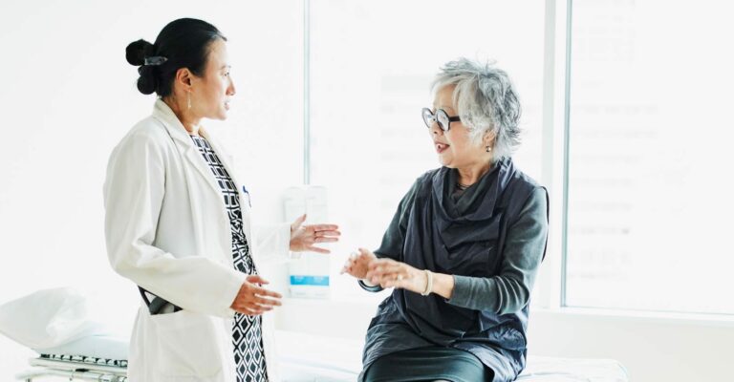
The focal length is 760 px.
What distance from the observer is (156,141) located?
5.81ft

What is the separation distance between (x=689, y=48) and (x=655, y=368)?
1.59 m

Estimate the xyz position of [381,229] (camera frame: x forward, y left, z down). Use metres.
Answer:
(4.53, -0.09, 0.23)

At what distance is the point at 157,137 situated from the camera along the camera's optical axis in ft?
5.86

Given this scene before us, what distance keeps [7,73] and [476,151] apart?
1.45 meters

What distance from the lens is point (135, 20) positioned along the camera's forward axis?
2.93m

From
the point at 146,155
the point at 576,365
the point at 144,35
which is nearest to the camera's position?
the point at 146,155

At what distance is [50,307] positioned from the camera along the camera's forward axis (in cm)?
219

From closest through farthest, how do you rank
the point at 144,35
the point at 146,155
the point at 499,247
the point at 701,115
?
the point at 146,155
the point at 499,247
the point at 144,35
the point at 701,115

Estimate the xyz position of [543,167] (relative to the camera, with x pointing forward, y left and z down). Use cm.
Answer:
(386, -90, -12)

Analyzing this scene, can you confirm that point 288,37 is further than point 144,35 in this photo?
Yes

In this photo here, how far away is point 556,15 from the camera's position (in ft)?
12.5

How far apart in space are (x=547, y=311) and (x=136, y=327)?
242cm

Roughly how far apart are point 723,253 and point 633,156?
66 centimetres

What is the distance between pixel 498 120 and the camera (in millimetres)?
2152

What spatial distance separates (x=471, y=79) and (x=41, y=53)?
1.40 meters

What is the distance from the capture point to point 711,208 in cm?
384

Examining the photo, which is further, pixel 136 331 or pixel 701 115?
pixel 701 115

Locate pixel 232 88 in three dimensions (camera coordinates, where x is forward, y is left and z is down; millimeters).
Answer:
(2018, 358, -274)

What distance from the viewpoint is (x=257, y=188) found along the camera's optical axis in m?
3.99

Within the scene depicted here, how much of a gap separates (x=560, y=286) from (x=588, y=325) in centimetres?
33

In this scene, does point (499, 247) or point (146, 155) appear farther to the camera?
point (499, 247)

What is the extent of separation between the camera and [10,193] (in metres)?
2.35
